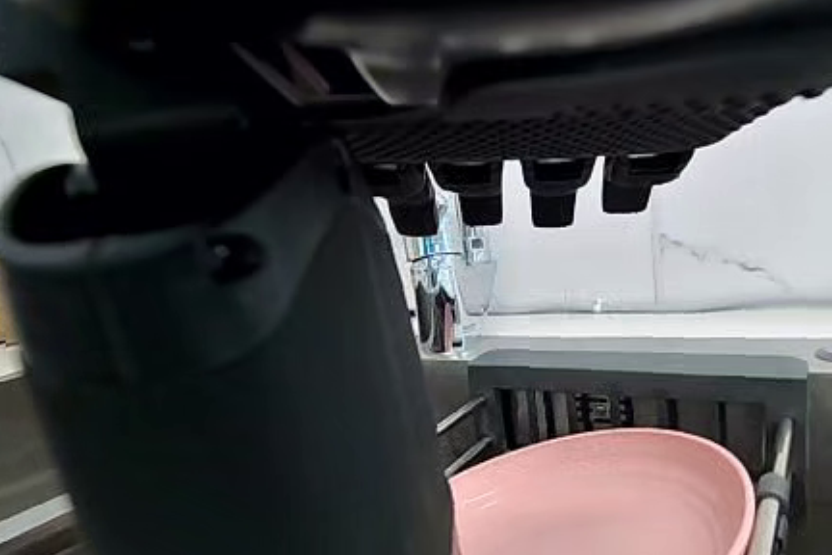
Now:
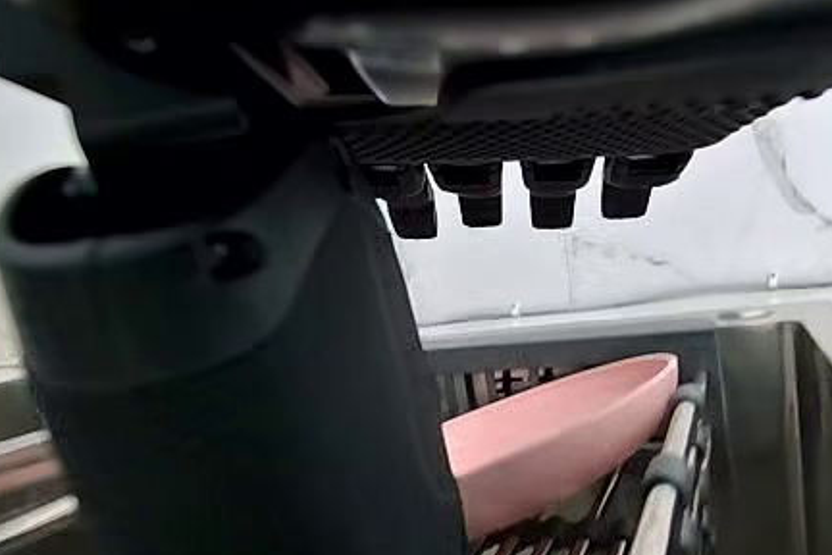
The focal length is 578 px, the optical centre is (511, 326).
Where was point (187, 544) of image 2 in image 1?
on the gripper
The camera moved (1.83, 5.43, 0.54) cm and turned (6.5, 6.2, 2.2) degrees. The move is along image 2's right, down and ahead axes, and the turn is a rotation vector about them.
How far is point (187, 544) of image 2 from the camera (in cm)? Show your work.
Same point in image 1: it moves with the camera, so can't triangulate
Depth: about 5.4 cm
